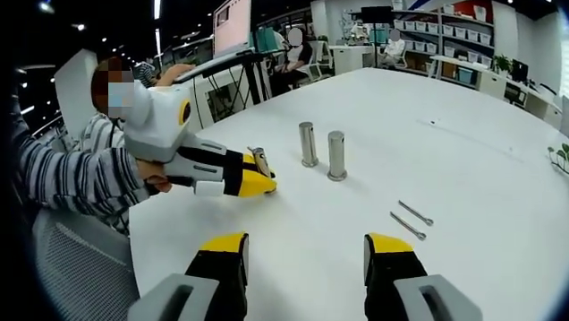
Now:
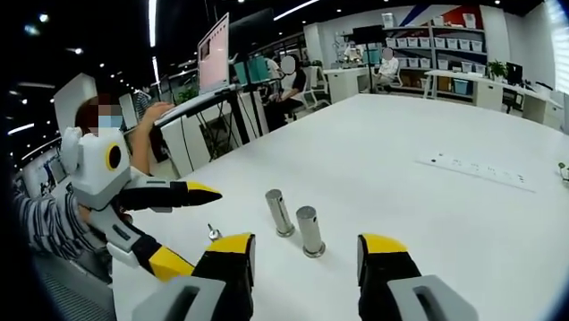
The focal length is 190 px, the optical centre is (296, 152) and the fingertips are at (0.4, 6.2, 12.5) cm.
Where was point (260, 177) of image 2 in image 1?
[280, 126]
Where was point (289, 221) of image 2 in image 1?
[315, 153]
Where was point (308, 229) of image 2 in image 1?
[335, 152]
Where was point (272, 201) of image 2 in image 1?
[304, 130]
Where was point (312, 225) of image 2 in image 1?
[340, 146]
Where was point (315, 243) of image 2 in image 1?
[339, 168]
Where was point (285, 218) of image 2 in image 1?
[312, 148]
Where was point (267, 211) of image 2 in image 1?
[298, 141]
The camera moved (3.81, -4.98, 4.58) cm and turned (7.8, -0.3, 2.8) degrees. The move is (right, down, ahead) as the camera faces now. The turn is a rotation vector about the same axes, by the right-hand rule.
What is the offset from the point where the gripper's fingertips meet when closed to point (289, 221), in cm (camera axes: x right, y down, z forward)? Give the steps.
Same point in image 1: (315, 153)
Lens distortion: too large to triangulate
Depth by eye ≈ 22.6 cm
Right of the camera ≈ -0.9 cm
Down from the camera ≈ 8.7 cm
Offset = (right, down, depth) - fingertips = (-0.9, 8.7, 22.6) - (0.4, 6.2, 12.5) = (-1.3, 2.5, 10.1) cm
Between the fingers? no
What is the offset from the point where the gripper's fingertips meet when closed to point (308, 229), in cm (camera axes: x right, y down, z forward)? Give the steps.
Same point in image 1: (335, 152)
Lens distortion: too large to triangulate
Depth by eye ≈ 17.5 cm
Right of the camera ≈ 1.1 cm
Down from the camera ≈ 7.6 cm
Offset = (right, down, depth) - fingertips = (1.1, 7.6, 17.5) - (0.4, 6.2, 12.5) = (0.7, 1.4, 5.0) cm
Between the fingers? no
